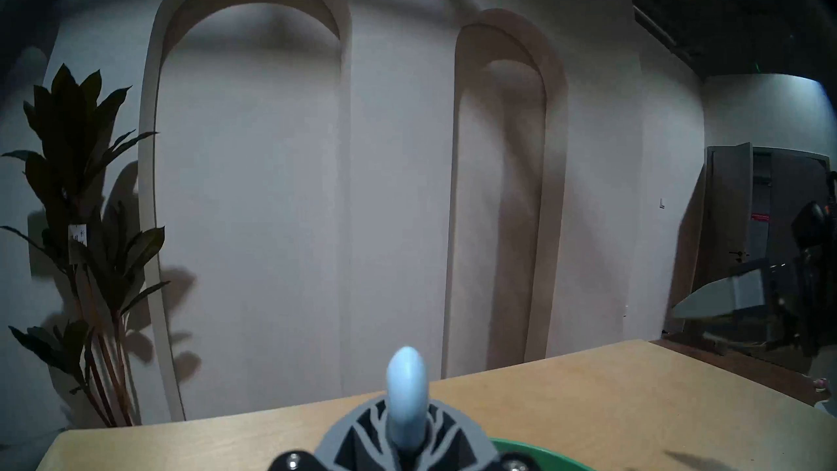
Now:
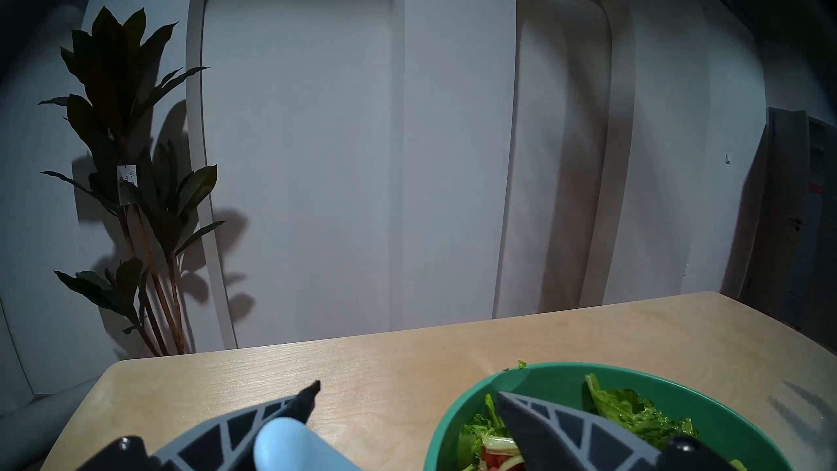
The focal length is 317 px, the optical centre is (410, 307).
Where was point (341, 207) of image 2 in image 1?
[290, 265]
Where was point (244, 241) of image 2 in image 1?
[191, 299]
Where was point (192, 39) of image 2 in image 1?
[146, 103]
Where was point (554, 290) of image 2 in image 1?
[501, 339]
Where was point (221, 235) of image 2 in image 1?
[168, 294]
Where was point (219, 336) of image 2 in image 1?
[163, 396]
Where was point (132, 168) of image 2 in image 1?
[83, 227]
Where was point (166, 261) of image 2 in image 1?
[112, 320]
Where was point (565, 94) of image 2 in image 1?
[501, 158]
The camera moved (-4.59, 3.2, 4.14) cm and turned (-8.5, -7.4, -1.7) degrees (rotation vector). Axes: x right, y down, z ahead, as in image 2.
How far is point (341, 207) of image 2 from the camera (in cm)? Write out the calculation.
Match in image 1: (290, 265)
Lens distortion: small
Without the rotation = (290, 265) rotated by (8.5, 7.4, 1.7) degrees = (334, 215)
Disparity in y = 215 - 207 = 8 px, too small to triangulate
Depth ≈ 143.4 cm
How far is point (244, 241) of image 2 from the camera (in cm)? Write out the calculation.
Match in image 1: (191, 299)
Lens distortion: too large to triangulate
Depth ≈ 137.1 cm
